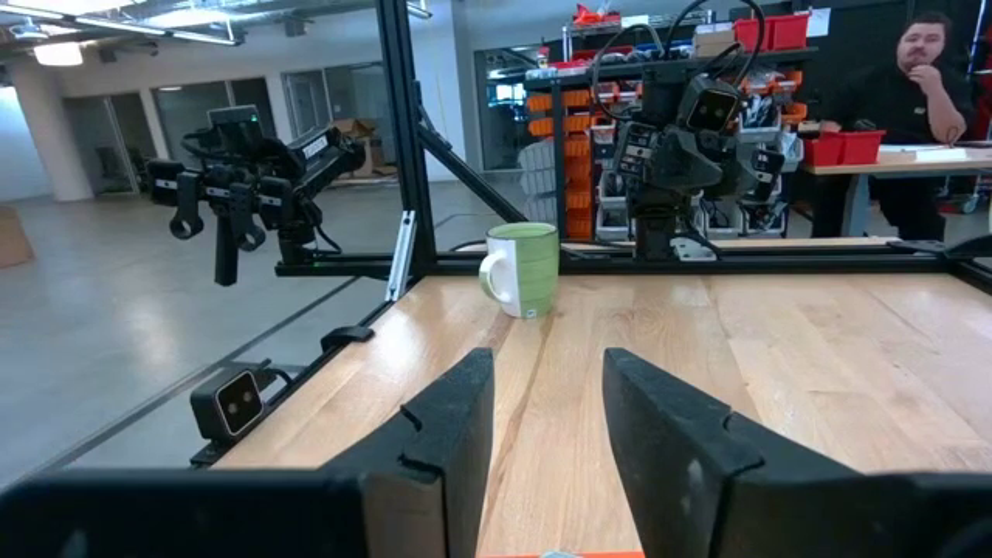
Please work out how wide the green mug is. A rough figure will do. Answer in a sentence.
The green mug has a width of 9cm.

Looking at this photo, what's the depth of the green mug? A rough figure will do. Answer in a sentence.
The distance from the camera to the green mug is 58cm.

